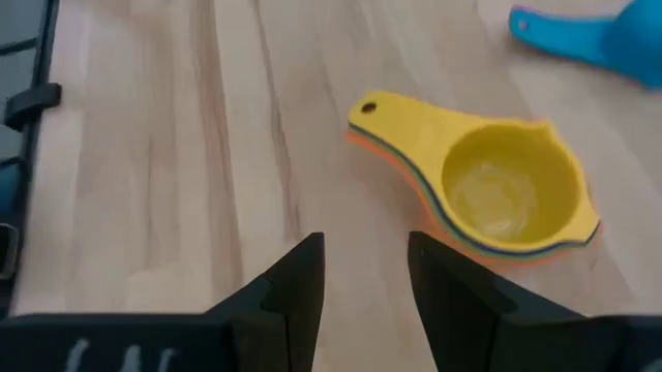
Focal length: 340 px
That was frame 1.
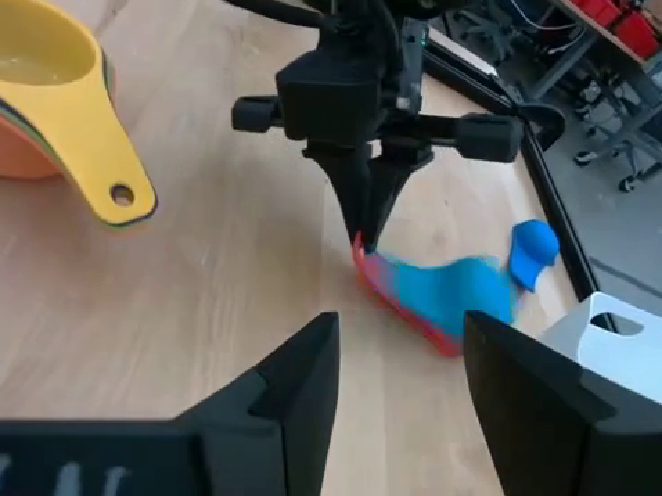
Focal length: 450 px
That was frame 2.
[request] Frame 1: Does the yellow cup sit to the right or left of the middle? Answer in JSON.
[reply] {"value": "right"}
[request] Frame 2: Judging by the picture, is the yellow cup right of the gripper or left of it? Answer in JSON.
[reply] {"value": "left"}
